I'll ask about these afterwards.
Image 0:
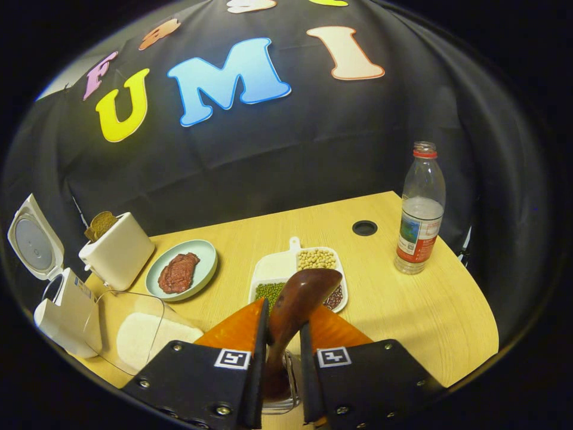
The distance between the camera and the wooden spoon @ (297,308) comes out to 9.0 centimeters.
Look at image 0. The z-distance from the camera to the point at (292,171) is 55.5 centimeters.
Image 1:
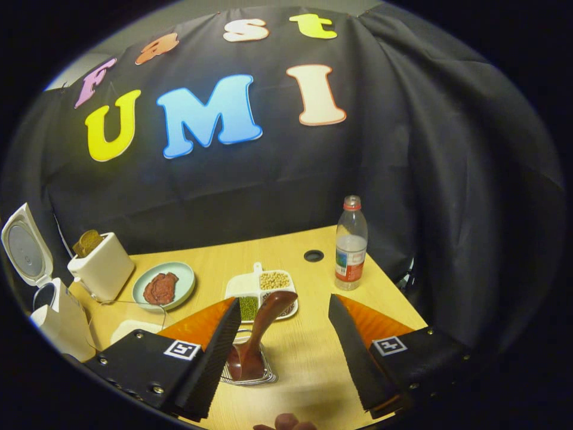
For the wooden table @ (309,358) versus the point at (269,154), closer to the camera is the wooden table @ (309,358).
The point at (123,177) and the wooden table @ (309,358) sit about 86.6 centimeters from each other.
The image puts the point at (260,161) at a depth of 61.8 centimeters.
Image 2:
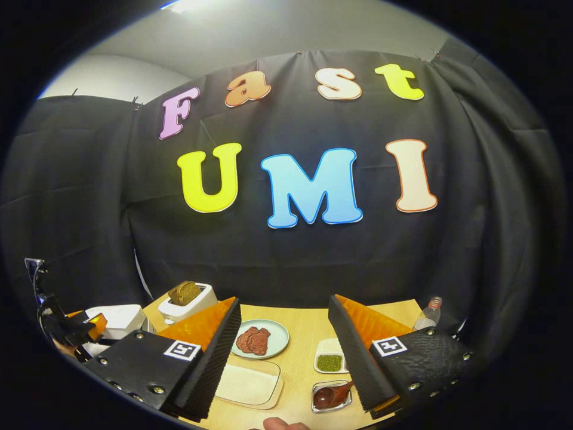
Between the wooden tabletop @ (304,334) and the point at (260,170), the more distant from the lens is the point at (260,170).
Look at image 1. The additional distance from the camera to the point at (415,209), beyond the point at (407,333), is 55.2 centimeters.
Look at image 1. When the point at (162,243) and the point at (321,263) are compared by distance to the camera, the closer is the point at (321,263).
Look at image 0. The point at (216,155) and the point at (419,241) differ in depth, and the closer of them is the point at (419,241).
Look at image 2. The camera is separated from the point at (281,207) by 72.8 centimeters.
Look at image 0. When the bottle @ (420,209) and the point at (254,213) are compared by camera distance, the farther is the point at (254,213).
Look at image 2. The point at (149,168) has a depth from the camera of 81.5 centimeters.
